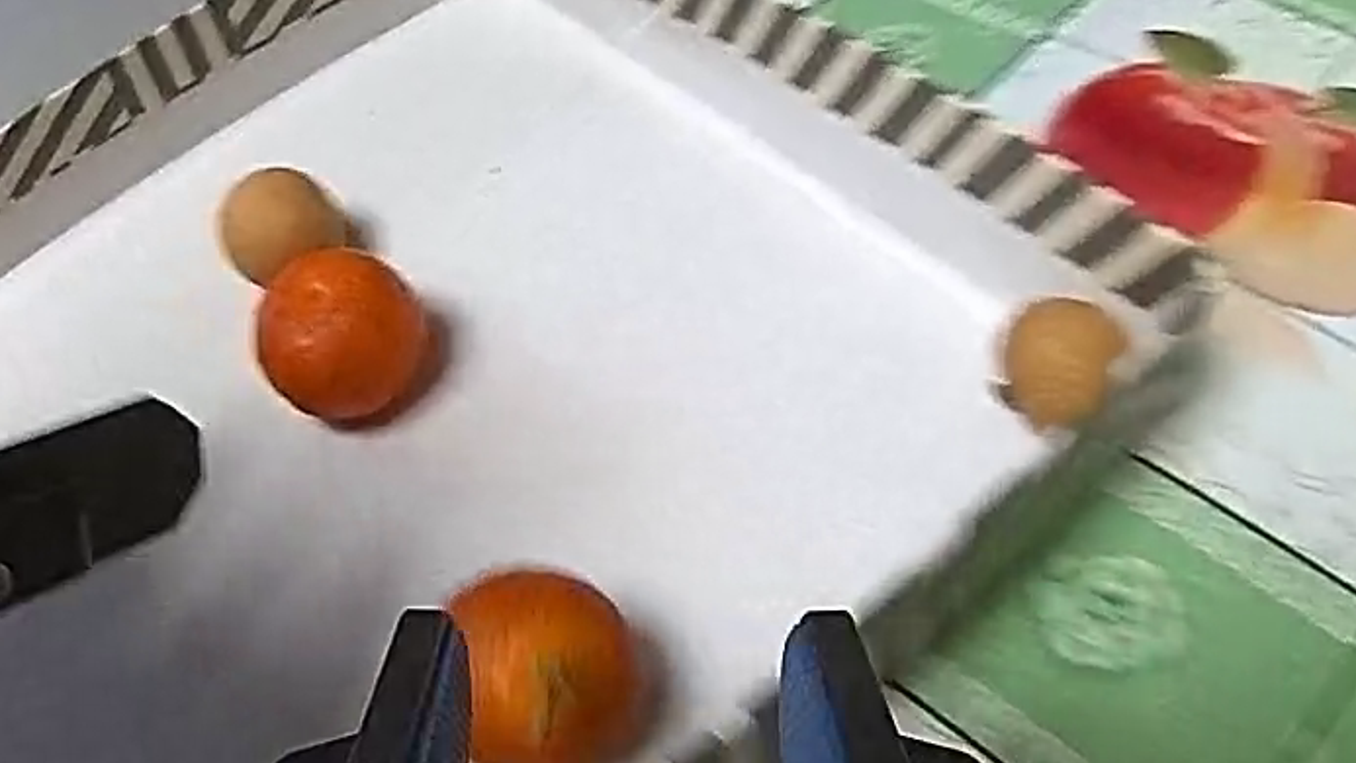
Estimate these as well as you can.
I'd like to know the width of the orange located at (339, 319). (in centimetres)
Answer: about 3.5 centimetres
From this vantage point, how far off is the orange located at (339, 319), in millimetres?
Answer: about 217 millimetres
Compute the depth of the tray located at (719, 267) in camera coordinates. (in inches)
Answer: about 9.4 inches
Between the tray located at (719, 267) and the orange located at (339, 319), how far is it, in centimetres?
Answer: about 7.6 centimetres
